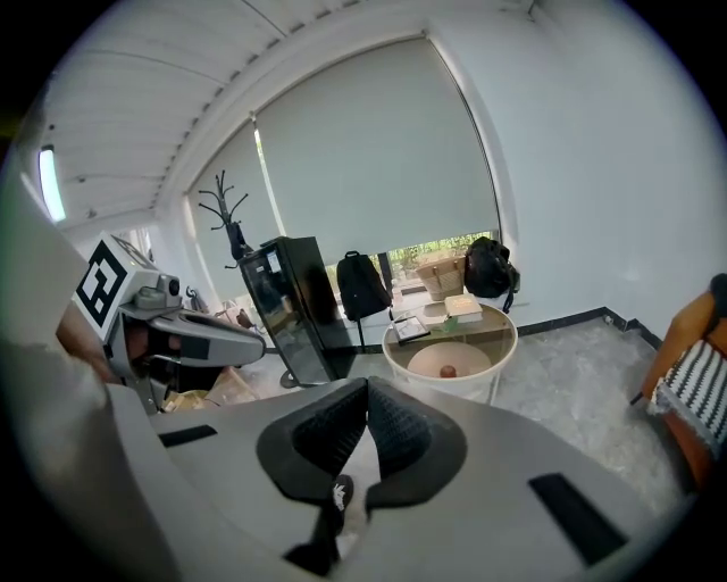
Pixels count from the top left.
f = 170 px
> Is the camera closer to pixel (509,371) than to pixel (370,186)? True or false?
true
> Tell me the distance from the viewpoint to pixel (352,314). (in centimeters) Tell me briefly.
Around 129.6 cm.
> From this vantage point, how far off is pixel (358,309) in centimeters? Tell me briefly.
128.5 cm or so.
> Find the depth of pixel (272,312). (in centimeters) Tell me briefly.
Approximately 104.8 cm.
